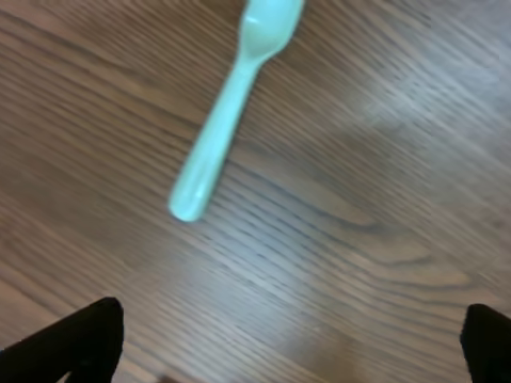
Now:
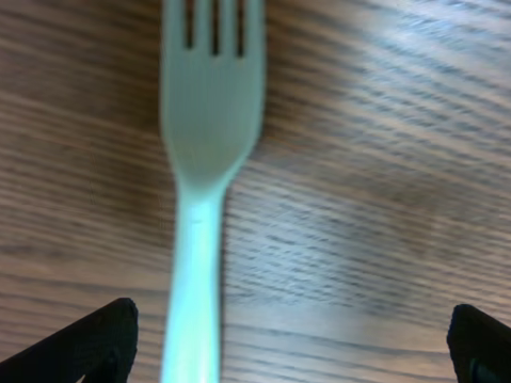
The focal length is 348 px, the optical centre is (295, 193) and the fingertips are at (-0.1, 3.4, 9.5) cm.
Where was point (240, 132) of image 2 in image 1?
[279, 35]
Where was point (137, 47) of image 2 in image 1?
out of view
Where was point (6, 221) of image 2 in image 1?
[131, 52]
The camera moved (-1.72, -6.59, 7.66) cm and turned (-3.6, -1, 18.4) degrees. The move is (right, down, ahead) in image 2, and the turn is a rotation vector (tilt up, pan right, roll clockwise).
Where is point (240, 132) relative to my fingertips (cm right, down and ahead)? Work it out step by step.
Match in image 1: (279, 35)
Lens distortion: small
With the camera's turn undone = (279, 35) rotated by (3.6, 1, -18.4) degrees = (231, 21)
Shift in y = 21 - 132 = -111 px
Pixels from centre = 21 - 193 = -172 px
Depth = (focal length * move down - pixels from centre * move ahead) / shift = (348 * (-6.59) - (-172) * 7.66) / (-111) = (-2293.32 - (-1317.52)) / (-111) = -975.8 / (-111) = 8.8 cm
Right of the camera = (x - centre x) * depth / focal length = (240 - 295) * 8.8 / 348 = -1.4 cm
Down from the camera = (y - centre y) * depth / focal length = (132 - 193) * 8.8 / 348 = -1.5 cm
From the fingertips = (right, down, depth) - fingertips = (-1.4, -1.5, 8.8) - (-0.1, 3.4, 9.5) = (-1.3, -4.9, -0.7) cm
Between the fingers? no
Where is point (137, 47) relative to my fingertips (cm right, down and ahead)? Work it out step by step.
Match in image 1: out of view, so can't triangulate
Depth by eye ≈ 8.7 cm
Right of the camera = (x - centre x) * depth / focal length = (137 - 295) * 8.7 / 348 = -3.9 cm
Down from the camera = (y - centre y) * depth / focal length = (47 - 193) * 8.7 / 348 = -3.6 cm
From the fingertips = (right, down, depth) - fingertips = (-3.9, -3.6, 8.7) - (-0.1, 3.4, 9.5) = (-3.8, -7.0, -0.8) cm
Between the fingers? no
